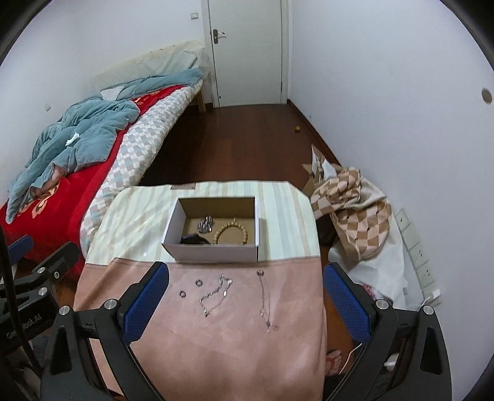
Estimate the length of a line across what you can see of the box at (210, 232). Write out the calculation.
Actual size ≈ 14.0 cm
Edges: (210, 197), (211, 263)
Size in pixels = sqrt((211 - 210)^2 + (263 - 197)^2) = 66 px
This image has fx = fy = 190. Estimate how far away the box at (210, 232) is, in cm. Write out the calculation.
Distance from the camera = focal length * actual size / size in pixels = 190 * 14.0 / 66 = 40.3 cm
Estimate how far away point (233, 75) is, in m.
1.825
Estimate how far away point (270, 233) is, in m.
0.420
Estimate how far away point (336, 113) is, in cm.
107.7
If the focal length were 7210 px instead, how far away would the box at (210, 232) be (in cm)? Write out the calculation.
Distance from the camera = focal length * actual size / size in pixels = 7210 * 14.0 / 66 = 1529.4 cm
